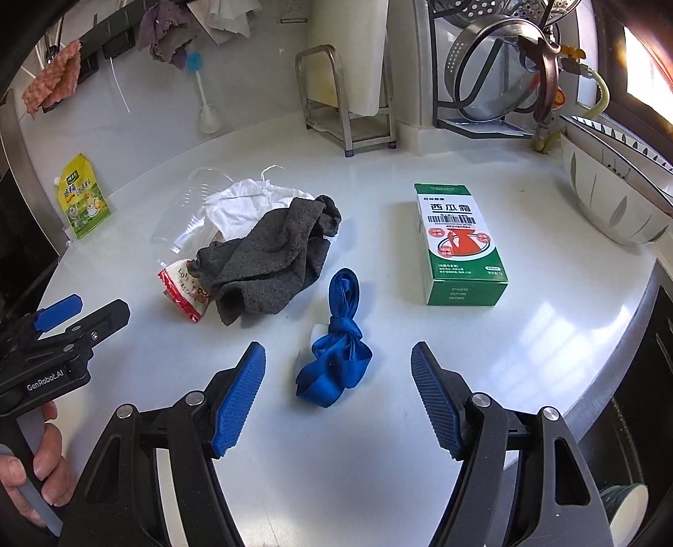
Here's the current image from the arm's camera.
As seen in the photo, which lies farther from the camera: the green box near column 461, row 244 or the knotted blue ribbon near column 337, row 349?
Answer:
That would be the green box.
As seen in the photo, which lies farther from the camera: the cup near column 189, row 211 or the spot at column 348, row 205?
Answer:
That would be the spot at column 348, row 205.
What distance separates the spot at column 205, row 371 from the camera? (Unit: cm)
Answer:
Roughly 14.9 cm from the viewpoint.
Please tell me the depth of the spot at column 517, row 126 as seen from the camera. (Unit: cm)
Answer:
That's 27.8 cm.
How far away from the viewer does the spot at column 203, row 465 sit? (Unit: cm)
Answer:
4.6 cm, roughly.
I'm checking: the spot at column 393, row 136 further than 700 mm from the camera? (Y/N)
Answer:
N.
